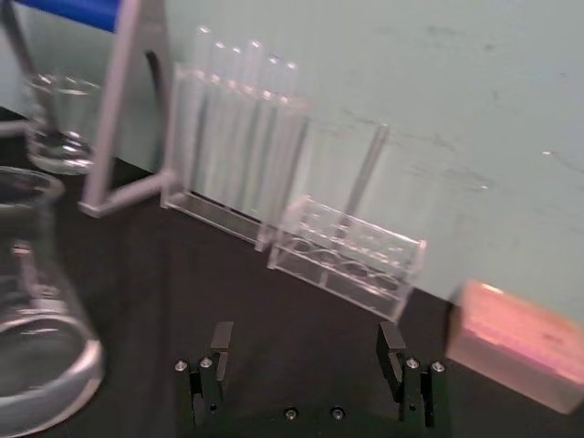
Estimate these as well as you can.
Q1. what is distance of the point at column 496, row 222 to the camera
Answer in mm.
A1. About 397mm.

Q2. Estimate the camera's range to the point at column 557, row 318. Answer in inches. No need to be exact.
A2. About 15in.

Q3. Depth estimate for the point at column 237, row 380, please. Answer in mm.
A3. About 287mm.

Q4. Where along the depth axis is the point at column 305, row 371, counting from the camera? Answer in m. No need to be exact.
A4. About 0.31m.

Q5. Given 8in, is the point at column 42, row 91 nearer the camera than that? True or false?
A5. False.

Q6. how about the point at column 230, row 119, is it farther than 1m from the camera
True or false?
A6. False.

